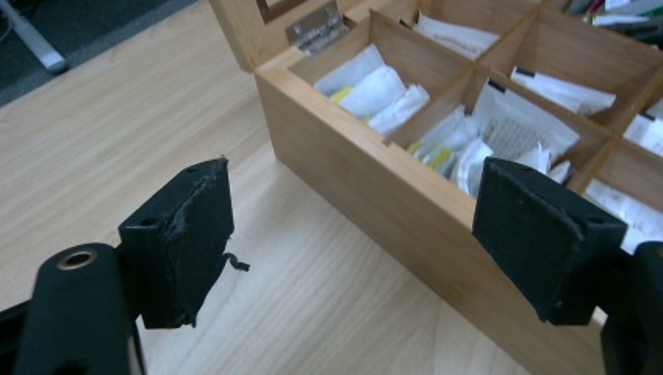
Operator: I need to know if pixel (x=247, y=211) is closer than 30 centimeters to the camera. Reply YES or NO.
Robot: YES.
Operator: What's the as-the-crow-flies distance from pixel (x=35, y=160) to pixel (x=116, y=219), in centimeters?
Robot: 9 centimeters or so.
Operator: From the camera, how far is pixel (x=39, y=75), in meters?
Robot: It's about 1.27 meters away.
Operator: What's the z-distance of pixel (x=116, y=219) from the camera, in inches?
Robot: Pixel (x=116, y=219) sits about 8 inches away.
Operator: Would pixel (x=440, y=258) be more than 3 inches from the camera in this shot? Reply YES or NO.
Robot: YES.
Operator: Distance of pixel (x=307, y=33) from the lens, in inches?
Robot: The depth is 7 inches.
